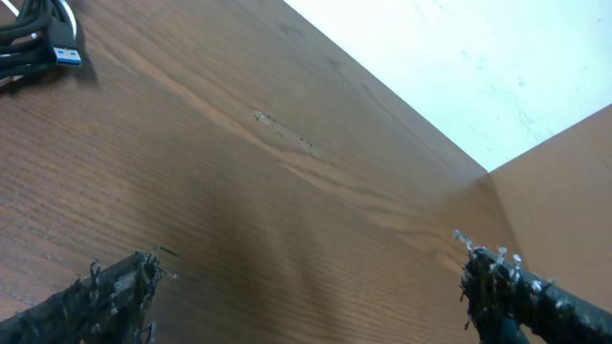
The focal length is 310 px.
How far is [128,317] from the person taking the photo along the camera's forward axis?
3.30 inches

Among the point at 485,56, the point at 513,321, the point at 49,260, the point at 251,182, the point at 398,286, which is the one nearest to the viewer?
the point at 513,321

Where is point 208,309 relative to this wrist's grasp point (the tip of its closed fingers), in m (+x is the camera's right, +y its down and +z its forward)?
(-0.056, 0.048, 0.090)

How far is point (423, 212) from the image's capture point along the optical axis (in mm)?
412

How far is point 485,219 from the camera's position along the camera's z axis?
1.771 feet

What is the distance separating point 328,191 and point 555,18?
0.48 metres

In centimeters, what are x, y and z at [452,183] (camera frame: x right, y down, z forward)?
(25.9, 2.4, 53.5)

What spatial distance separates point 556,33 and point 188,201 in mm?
617

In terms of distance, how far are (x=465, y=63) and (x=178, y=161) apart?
1.756 feet

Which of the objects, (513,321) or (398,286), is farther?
(398,286)

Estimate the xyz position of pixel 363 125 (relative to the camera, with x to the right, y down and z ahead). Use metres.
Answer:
(0.087, -0.064, 0.445)

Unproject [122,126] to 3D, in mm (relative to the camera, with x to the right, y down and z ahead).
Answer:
(-125, -30, 214)

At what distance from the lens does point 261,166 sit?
0.28m

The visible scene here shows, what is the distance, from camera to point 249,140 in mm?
283

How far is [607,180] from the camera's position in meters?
0.51

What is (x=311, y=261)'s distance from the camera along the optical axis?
9.90 inches

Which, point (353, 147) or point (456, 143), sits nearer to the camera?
point (353, 147)

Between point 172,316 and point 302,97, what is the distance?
281 mm

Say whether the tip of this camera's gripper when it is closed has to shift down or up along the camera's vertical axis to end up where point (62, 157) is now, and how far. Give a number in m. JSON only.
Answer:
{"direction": "up", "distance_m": 0.043}

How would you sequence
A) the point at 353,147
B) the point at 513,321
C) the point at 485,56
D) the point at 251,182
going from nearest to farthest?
the point at 513,321
the point at 251,182
the point at 353,147
the point at 485,56

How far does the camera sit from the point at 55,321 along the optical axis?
60 mm

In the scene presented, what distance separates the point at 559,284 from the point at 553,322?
585 mm

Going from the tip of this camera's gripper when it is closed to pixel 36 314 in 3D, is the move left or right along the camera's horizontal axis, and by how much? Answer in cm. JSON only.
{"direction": "left", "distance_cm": 5.4}

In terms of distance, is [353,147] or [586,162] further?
[586,162]

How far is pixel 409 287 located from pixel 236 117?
239 millimetres

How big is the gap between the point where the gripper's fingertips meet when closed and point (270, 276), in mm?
135

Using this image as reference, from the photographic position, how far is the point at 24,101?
18.4 centimetres
